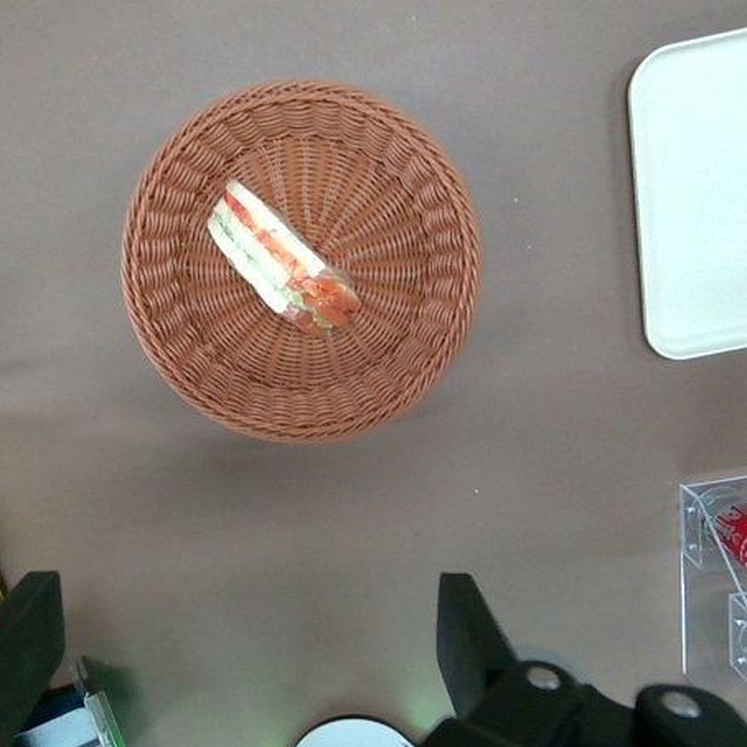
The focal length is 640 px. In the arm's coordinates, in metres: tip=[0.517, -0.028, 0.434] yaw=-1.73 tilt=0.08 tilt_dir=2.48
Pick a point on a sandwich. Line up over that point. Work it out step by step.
Sandwich: pixel (279, 259)
Where the gripper would land: (304, 327)
Error right in the image ≈ -0.014 m
Error up in the image ≈ 0.064 m
Image right, in the arm's axes = (cos(yaw), sin(yaw)) = (cos(-1.73), sin(-1.73)) = (-0.159, -0.987)
Image up, in the arm's axes = (-sin(yaw), cos(yaw)) = (0.987, -0.159)
Move = error right × image right + error up × image up = -0.014 × (-0.159, -0.987) + 0.064 × (0.987, -0.159) = (0.065, 0.004) m
New position = tip + move = (0.517, -0.028) + (0.065, 0.004) = (0.582, -0.024) m
Length of the move = √(0.065² + 0.004²) = 0.065 m
Lined up to begin with (within 0.02 m)? 0.065 ≥ 0.02, so no
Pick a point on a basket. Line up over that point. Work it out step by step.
Basket: pixel (169, 338)
Where the gripper would land: (304, 327)
Error right in the image ≈ -0.116 m
Error up in the image ≈ -0.005 m
Image right, in the arm's axes = (cos(yaw), sin(yaw)) = (cos(-1.73), sin(-1.73)) = (-0.159, -0.987)
Image up, in the arm's axes = (-sin(yaw), cos(yaw)) = (0.987, -0.159)
Move = error right × image right + error up × image up = -0.116 × (-0.159, -0.987) + (-0.005) × (0.987, -0.159) = (0.014, 0.115) m
New position = tip + move = (0.517, -0.028) + (0.014, 0.115) = (0.531, 0.087) m
Length of the move = √(0.014² + 0.115²) = 0.116 m
Lined up to begin with (within 0.02 m)? 0.116 ≥ 0.02, so no
